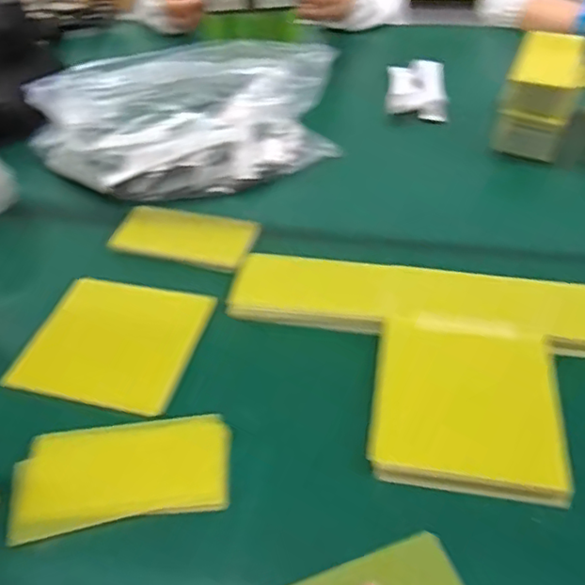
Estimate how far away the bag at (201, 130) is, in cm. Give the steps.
Endpoints: (26, 97), (334, 61)
Physical size ≈ 38.1 cm
Size in the image = √((334 - 26)² + (97 - 61)²) = 310 px
Focal length ≈ 600 px
Depth = focal length × physical size / size in the image = 600 × 38.1 / 310 = 73.7 cm
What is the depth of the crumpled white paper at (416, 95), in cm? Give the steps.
Endpoints: (424, 59), (424, 121)
Physical size ≈ 9.1 cm
Size in the image = 121 - 59 = 62 px
Depth = focal length × physical size / size in the image = 600 × 9.1 / 62 = 88.1 cm
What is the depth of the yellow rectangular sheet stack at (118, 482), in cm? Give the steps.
Endpoints: (11, 494), (229, 455)
Physical size ≈ 16.5 cm
Size in the image = √((229 - 11)² + (494 - 455)²) = 221 px
Depth = focal length × physical size / size in the image = 600 × 16.5 / 221 = 44.8 cm
